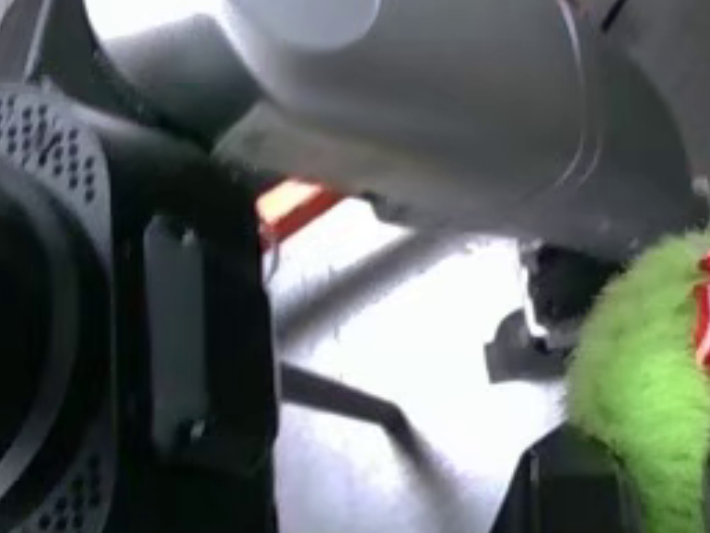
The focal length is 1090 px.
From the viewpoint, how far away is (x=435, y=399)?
109.9cm

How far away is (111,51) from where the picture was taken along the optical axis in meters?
0.273

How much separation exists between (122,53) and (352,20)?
5.6cm

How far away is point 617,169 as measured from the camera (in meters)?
0.379

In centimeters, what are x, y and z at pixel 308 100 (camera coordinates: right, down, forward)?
(-1.0, -4.0, 27.8)

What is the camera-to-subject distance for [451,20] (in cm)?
31.0

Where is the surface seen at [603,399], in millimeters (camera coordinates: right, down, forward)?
(20, 11, 86)

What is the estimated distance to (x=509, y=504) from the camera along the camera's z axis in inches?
3.02

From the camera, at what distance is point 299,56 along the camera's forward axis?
0.895ft

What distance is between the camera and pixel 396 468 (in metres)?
1.095

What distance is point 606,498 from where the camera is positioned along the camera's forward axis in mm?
74

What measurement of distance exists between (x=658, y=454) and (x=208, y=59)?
20.3 centimetres

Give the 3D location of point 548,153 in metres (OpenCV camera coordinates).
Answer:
(0.063, -0.036, 0.351)

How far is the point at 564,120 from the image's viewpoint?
351mm
